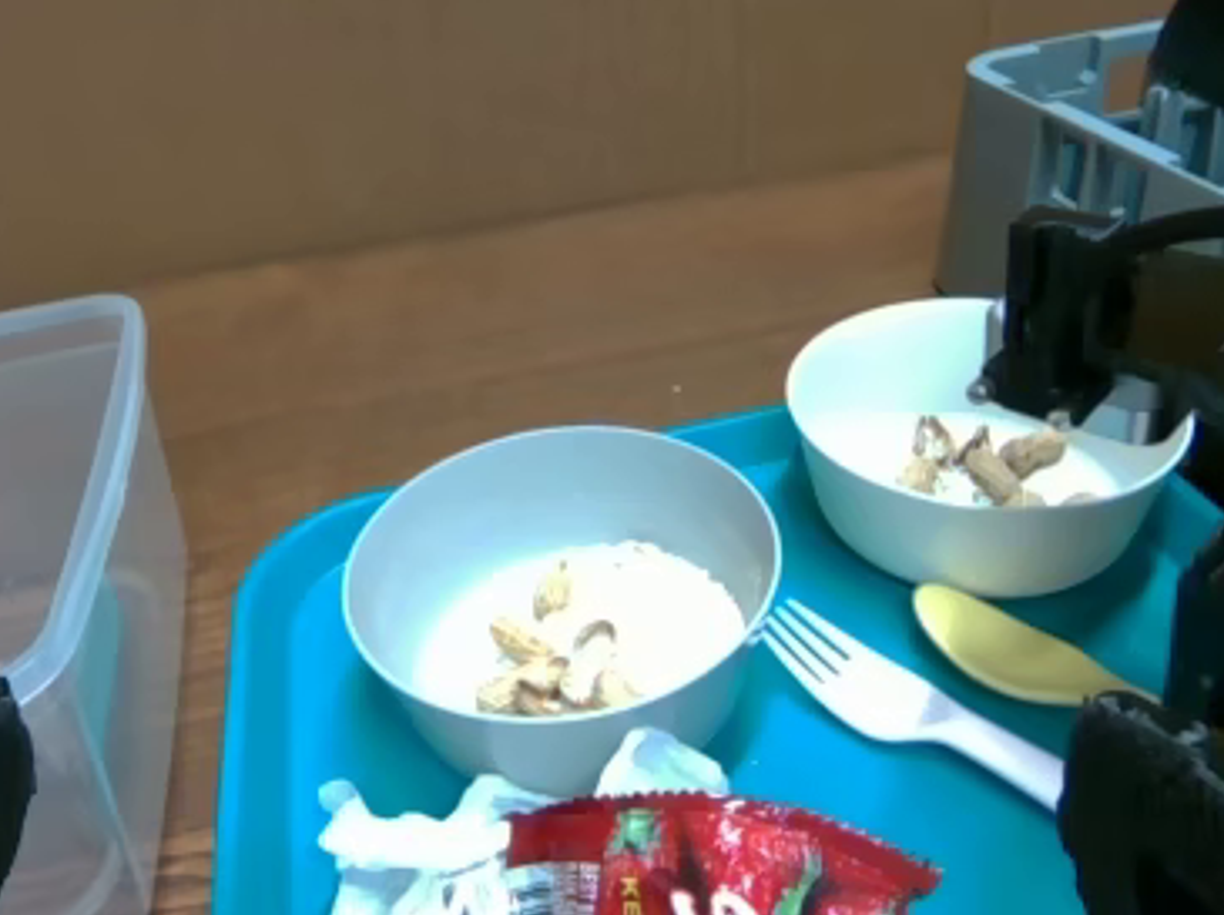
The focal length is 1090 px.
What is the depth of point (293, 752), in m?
0.309
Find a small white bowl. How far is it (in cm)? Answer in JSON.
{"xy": [551, 491], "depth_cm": 35.6}
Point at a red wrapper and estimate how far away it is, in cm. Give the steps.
Position in the image: (662, 869)
Edges: (508, 871), (933, 871)
Apparent size = 933 - 508 = 425 px
Actual size: about 7.8 cm
Depth = focal length * actual size / apparent size = 1090 * 7.8 / 425 = 20.0 cm
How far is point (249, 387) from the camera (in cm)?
49.9
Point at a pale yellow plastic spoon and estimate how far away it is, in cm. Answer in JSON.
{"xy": [1004, 651], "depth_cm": 30.4}
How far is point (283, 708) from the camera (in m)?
0.322
